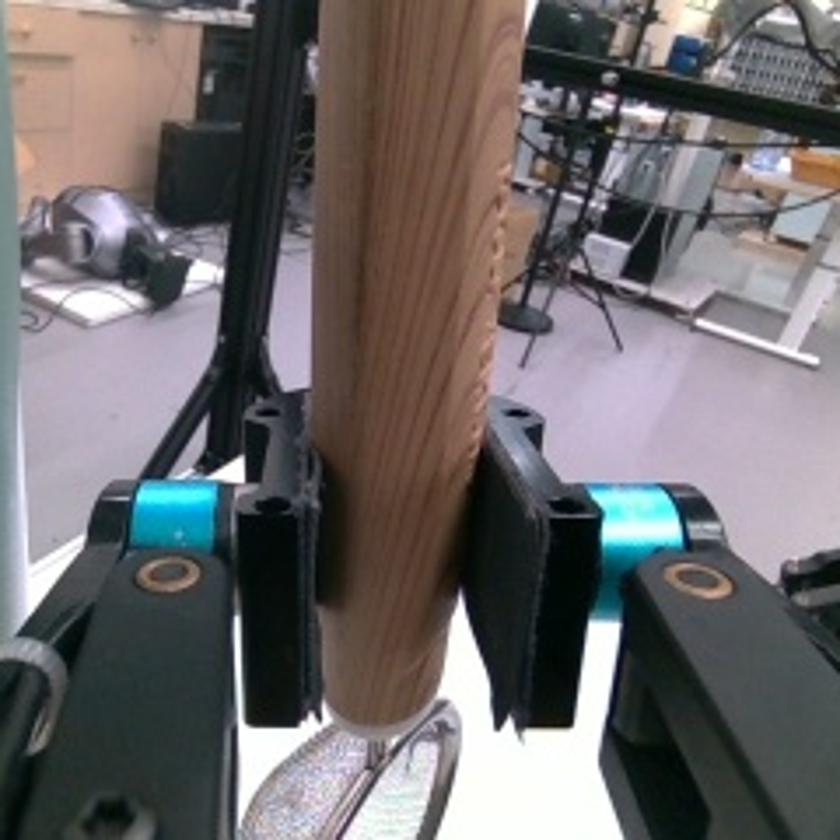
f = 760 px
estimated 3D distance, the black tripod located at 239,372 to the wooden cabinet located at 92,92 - 189.9 cm
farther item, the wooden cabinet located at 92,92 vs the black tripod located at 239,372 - the wooden cabinet
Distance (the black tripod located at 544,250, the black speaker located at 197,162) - 149.6 cm
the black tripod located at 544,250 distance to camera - 313.6 cm
